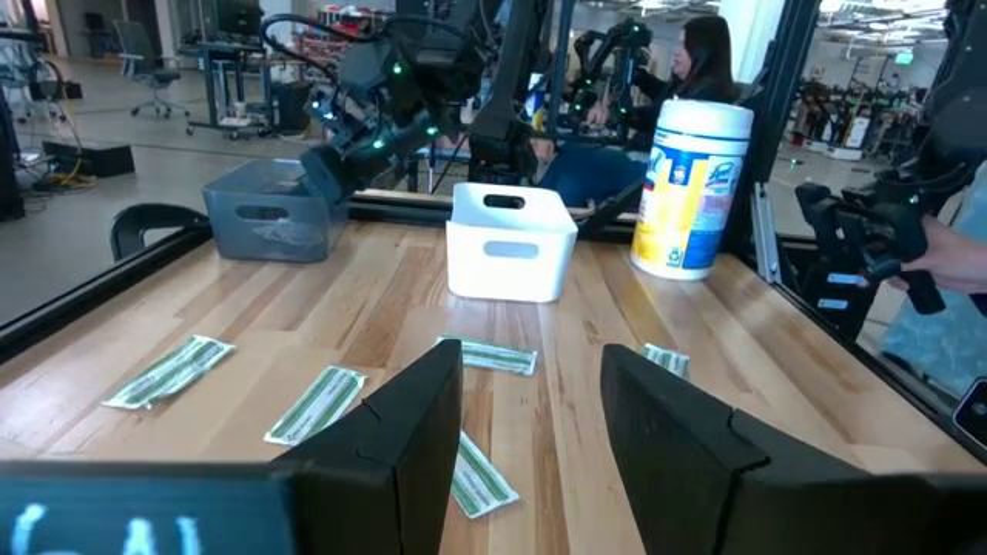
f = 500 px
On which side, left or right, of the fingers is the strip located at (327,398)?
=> left
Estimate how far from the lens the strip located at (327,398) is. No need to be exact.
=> 369 millimeters
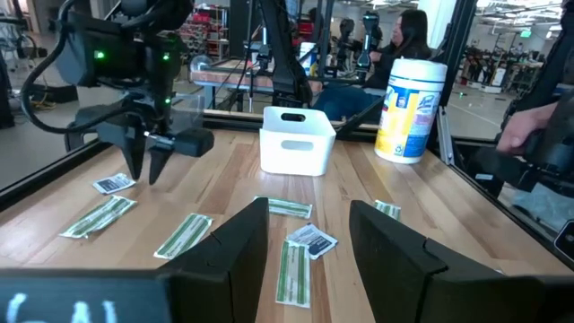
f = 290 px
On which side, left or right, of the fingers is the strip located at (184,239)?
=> left
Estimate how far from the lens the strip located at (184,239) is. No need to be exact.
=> 355 millimeters
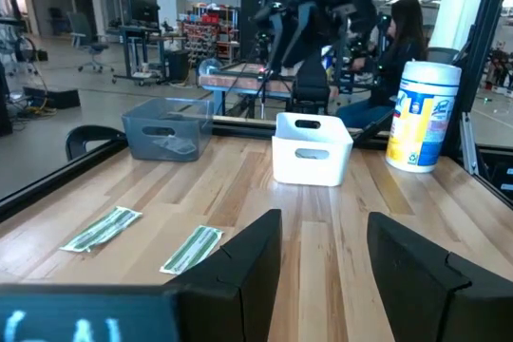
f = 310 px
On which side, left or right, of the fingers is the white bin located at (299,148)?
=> left
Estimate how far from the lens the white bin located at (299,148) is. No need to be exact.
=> 516 millimeters
